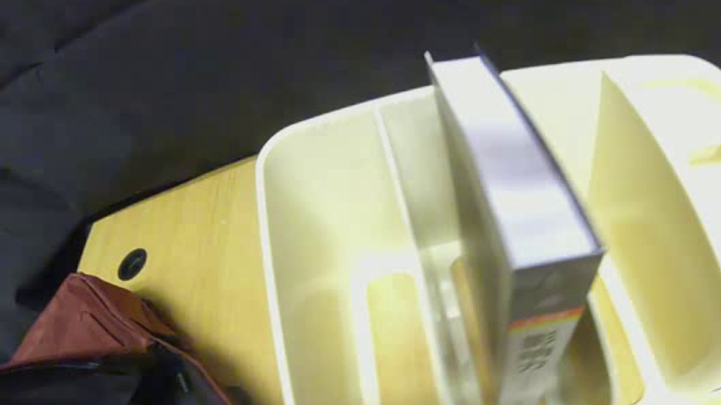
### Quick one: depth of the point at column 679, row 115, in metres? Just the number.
0.231

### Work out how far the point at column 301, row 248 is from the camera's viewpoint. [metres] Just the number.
0.316

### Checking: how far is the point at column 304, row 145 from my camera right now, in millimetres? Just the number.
302

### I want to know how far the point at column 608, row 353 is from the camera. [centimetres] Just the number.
17.4

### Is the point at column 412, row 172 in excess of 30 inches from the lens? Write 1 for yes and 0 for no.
0

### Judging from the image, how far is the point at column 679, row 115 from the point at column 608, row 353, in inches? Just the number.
7.4

